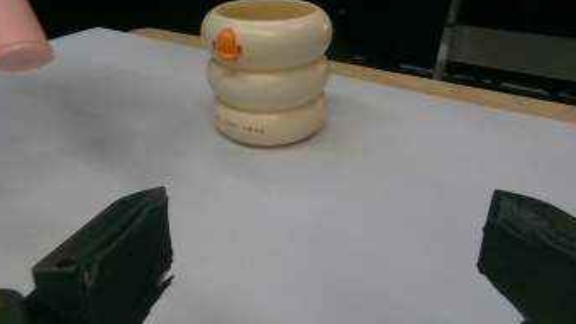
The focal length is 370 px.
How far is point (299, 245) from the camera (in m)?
0.221
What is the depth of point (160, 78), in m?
0.433
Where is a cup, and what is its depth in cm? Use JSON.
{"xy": [266, 36], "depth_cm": 25.4}
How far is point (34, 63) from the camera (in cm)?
21.1
